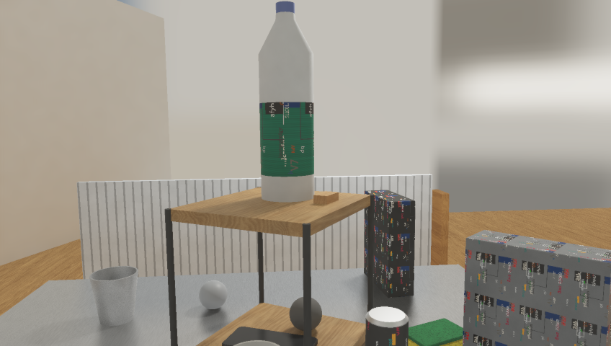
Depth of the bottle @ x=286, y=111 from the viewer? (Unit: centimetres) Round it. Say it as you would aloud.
sixty-eight centimetres
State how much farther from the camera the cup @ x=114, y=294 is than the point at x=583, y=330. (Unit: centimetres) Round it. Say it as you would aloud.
thirty centimetres
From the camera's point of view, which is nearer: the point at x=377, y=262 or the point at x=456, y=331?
the point at x=456, y=331
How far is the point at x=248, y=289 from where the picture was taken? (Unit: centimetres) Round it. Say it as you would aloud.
one hundred one centimetres
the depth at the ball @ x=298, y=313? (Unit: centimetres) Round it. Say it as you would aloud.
seventy-five centimetres
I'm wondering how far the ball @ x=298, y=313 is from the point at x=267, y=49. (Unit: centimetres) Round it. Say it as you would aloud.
forty-three centimetres
